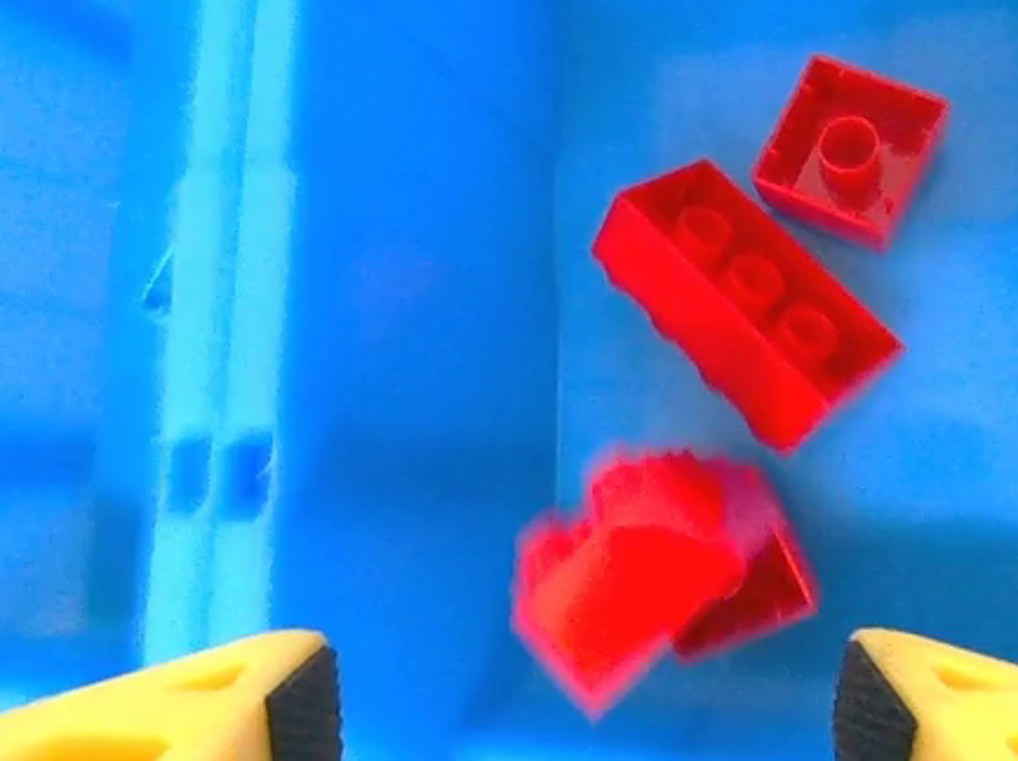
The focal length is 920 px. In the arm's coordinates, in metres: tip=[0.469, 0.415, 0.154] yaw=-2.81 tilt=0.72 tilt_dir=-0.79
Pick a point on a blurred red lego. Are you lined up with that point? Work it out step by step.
Blurred red lego: pixel (645, 571)
Where the gripper would land if lowered vertically: (688, 619)
Error right in the picture ≈ -0.006 m
Error up in the picture ≈ 0.006 m
Picture right, in the arm's axes = (cos(yaw), sin(yaw)) = (cos(-2.81), sin(-2.81)) = (-0.946, -0.326)
Picture up, in the arm's axes = (-sin(yaw), cos(yaw)) = (0.326, -0.946)
Move = error right · picture right + error up · picture up = -0.006 · (-0.946, -0.326) + 0.006 · (0.326, -0.946) = (0.008, -0.004) m
Target = tip + move = (0.469, 0.415) + (0.008, -0.004) = (0.477, 0.411) m
Distance to move = √(0.008² + (-0.004)²) = 0.009 m
Lined up (within 0.02 m)? 0.009 < 0.02, so yes
